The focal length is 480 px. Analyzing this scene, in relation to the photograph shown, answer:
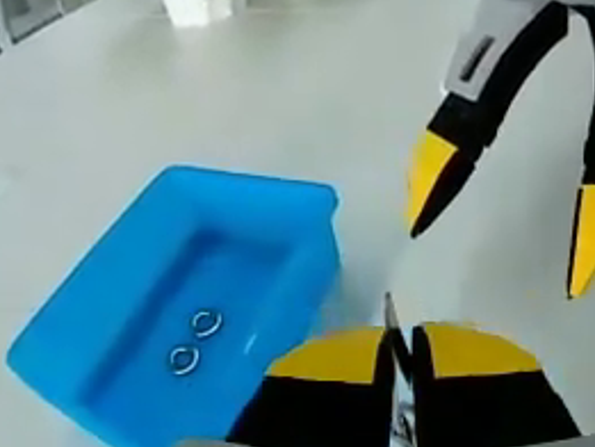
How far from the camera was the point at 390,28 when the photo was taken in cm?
53.6

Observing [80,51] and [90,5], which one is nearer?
[80,51]

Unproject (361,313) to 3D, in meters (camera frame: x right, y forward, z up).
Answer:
(0.032, 0.254, -0.049)

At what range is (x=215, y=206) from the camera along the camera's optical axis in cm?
30.3

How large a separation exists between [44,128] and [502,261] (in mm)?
520

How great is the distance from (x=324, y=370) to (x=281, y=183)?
0.584 ft

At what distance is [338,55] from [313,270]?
0.332 metres

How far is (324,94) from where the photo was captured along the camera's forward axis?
44.3 centimetres

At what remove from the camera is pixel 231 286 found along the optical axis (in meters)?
0.287

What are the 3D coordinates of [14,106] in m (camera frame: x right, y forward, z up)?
(-0.429, 0.615, 0.141)

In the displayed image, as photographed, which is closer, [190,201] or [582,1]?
[582,1]

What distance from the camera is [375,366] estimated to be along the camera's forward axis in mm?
99

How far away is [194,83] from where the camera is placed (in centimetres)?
52.5

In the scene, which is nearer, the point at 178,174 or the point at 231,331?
the point at 231,331

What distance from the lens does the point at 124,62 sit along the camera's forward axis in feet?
2.085

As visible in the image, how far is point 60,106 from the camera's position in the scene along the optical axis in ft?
1.870

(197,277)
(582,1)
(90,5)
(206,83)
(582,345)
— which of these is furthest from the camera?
(90,5)

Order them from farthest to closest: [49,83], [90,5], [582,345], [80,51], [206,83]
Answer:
[90,5] > [80,51] > [49,83] > [206,83] > [582,345]

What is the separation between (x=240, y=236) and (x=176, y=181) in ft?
0.174

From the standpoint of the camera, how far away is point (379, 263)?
0.909 feet

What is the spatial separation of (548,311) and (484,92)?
118mm

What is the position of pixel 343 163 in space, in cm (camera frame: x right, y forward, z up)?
(3.4, 35.6, 4.5)

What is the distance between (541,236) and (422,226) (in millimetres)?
90
